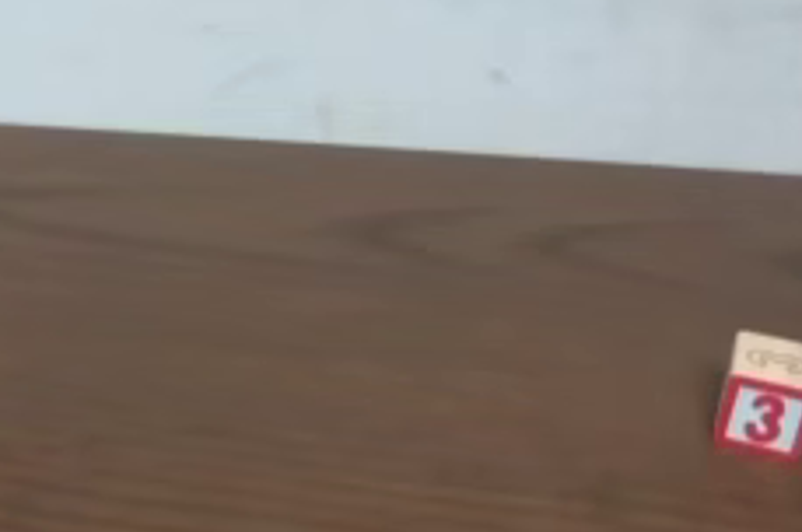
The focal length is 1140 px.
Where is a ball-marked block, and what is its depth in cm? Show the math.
Location: (761, 428)
Endpoints: (757, 454), (780, 341)
Size in pixels = sqrt((780 - 757)**2 + (454 - 341)**2) = 115 px
Real size ~ 4.1 cm
Distance = focal length * real size / size in pixels = 1140 * 4.1 / 115 = 40.6 cm
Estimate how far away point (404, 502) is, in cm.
37.8
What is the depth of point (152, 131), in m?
0.64
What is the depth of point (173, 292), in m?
0.49
